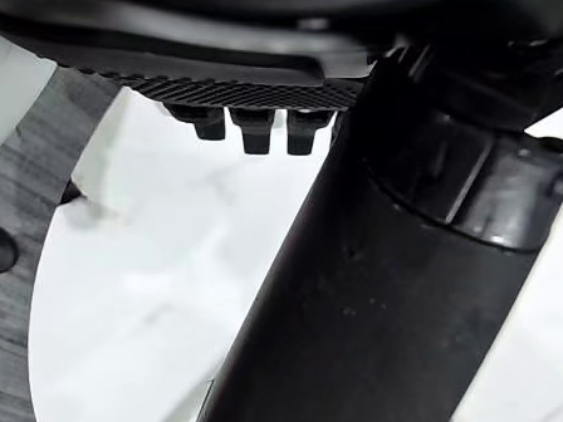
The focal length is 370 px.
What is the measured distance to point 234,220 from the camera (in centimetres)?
30.6

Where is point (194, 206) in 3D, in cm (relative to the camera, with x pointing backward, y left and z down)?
(-29.2, 6.7, -0.3)

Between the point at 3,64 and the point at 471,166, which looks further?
the point at 3,64

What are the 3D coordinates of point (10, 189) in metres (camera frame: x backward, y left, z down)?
(-0.620, 0.433, -0.035)

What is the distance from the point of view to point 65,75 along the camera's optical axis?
0.58m

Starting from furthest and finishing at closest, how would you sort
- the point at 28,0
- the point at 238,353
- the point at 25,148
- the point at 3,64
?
the point at 25,148, the point at 3,64, the point at 238,353, the point at 28,0

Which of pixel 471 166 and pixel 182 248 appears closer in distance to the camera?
pixel 471 166

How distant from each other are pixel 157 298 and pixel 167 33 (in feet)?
0.93

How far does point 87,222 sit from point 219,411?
233 mm

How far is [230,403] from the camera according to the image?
69 mm

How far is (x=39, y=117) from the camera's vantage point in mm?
596

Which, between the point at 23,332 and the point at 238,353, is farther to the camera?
the point at 23,332

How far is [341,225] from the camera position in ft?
0.20

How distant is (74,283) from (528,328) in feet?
1.52

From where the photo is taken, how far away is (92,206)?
265mm

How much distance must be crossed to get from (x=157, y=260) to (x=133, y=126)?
103mm

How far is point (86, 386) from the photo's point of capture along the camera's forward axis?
30.5cm

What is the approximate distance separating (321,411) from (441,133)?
0.157ft

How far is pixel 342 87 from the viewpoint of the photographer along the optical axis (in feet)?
0.24

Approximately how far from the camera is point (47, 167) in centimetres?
62.4

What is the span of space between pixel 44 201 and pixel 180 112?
0.64 metres

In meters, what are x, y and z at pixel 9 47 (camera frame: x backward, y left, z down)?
(-0.109, 0.077, -0.047)

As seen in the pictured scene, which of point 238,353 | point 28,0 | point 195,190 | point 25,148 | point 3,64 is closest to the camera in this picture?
point 28,0
